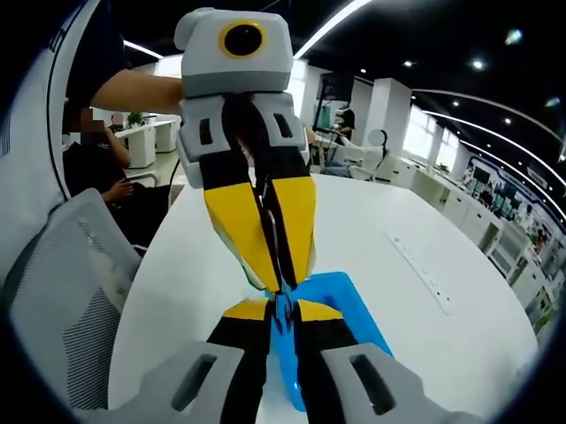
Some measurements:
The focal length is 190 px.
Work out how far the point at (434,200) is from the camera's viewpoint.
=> The depth of the point at (434,200) is 248.6 cm.
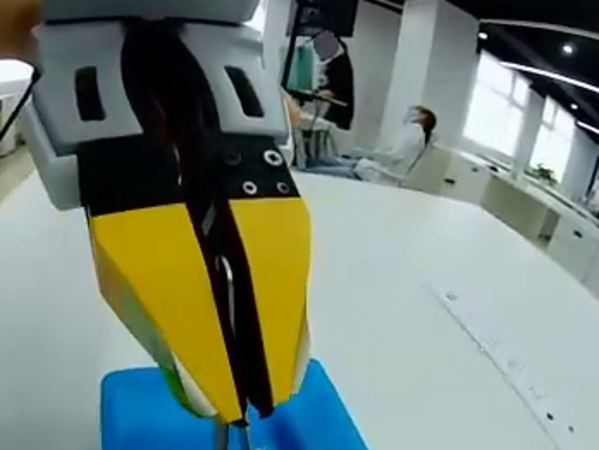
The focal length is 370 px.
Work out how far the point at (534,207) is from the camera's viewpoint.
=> The depth of the point at (534,207) is 272.9 cm.
